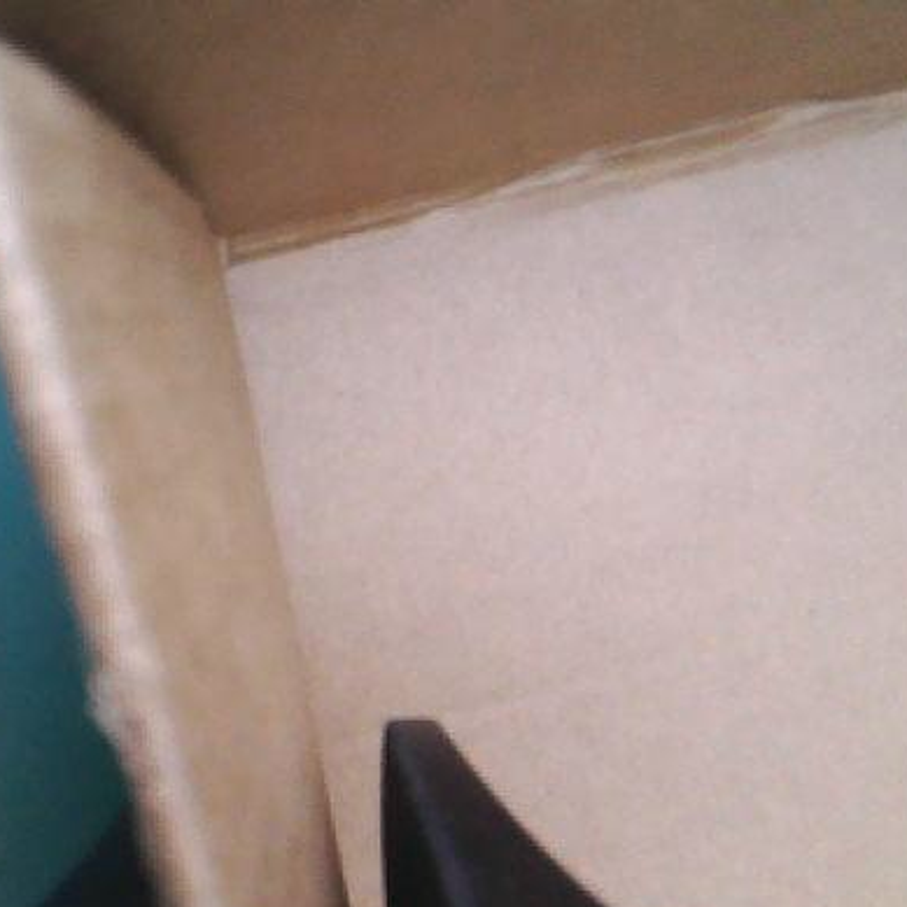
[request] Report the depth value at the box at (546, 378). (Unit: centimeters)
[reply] 16.2 centimetres
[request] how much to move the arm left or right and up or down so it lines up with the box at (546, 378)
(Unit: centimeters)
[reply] right by 3.4 centimetres / up by 3.1 centimetres
